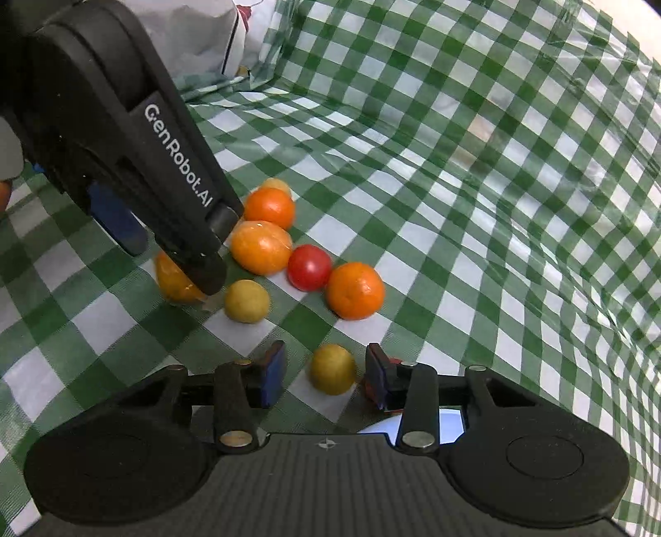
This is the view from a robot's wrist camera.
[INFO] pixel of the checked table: <454, 248>
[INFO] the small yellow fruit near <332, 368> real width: 2.7 cm.
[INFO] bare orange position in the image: <354, 290>
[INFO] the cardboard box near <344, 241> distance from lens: Cardboard box not visible.
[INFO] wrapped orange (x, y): <173, 281>
